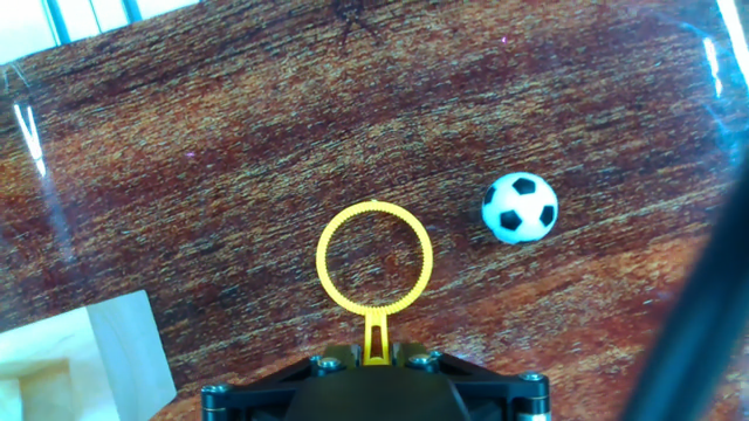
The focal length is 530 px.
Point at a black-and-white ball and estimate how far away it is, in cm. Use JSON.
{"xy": [521, 205], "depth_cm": 23.8}
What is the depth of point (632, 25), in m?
0.270
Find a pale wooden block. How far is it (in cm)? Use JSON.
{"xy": [82, 358], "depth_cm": 21.2}
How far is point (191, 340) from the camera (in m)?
0.270
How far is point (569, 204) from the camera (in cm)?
27.1
